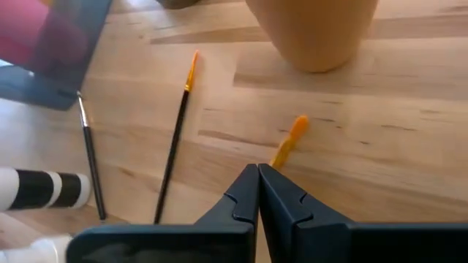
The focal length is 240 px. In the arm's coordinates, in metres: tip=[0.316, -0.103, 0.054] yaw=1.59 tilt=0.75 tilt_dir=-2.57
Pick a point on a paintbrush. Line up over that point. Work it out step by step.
Paintbrush: pixel (287, 142)
Where the gripper would land: (296, 181)
Error right in the picture ≈ -0.004 m
Error up in the picture ≈ 0.028 m
Picture right, in the arm's axes = (cos(yaw), sin(yaw)) = (cos(1.59), sin(1.59)) = (-0.019, 1.000)
Picture up, in the arm's axes = (-sin(yaw), cos(yaw)) = (-1.000, -0.019)
Move = error right × picture right + error up × picture up = -0.004 × (-0.019, 1.000) + 0.028 × (-1.000, -0.019) = (-0.028, -0.005) m
Target = tip + move = (0.316, -0.103) + (-0.028, -0.005) = (0.288, -0.108) m
Length of the move = √((-0.028)² + (-0.005)²) = 0.028 m
Lined up before the move (within 0.02 m)? 0.028 ≥ 0.02, so no
